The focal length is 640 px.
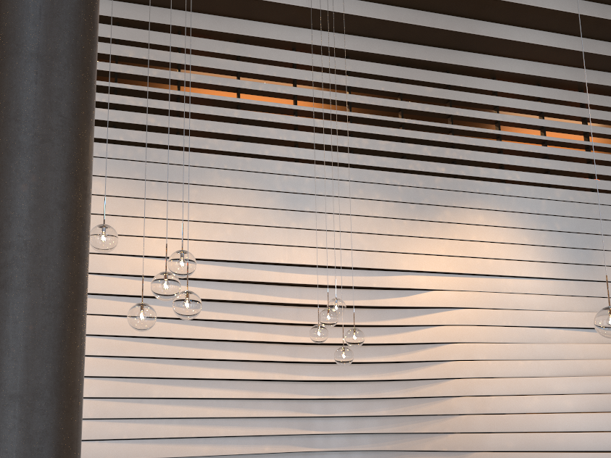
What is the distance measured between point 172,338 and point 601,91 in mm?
5881

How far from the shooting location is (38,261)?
6.68ft

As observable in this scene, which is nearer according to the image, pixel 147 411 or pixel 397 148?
pixel 147 411

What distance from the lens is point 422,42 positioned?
725 centimetres

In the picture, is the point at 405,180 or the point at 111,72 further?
the point at 405,180

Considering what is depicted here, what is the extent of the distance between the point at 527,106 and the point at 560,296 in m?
2.21

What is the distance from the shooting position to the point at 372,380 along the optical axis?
647 cm

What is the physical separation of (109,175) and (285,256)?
5.82 ft

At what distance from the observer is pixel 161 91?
6272 mm

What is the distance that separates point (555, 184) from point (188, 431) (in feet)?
15.8

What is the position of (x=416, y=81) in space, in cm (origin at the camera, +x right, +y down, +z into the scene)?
(121, -160, 731)

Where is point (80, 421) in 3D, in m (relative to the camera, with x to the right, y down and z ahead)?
(-0.75, 0.64, 2.06)

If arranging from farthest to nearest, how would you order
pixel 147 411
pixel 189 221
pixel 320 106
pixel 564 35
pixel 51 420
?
pixel 320 106, pixel 564 35, pixel 189 221, pixel 147 411, pixel 51 420

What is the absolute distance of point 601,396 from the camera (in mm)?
6125

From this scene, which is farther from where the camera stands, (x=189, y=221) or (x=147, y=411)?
(x=189, y=221)

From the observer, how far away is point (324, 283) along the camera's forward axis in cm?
623

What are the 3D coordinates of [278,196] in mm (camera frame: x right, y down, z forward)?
(-262, -307, 6288)

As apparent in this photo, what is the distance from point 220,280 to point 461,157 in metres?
2.97

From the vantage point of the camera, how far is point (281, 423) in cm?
632

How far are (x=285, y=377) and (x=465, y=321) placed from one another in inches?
76.4

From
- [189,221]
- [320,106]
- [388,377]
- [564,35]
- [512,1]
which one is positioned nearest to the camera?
[189,221]

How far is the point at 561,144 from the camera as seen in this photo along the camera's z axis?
7.68 meters

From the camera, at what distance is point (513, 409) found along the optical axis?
6.19m
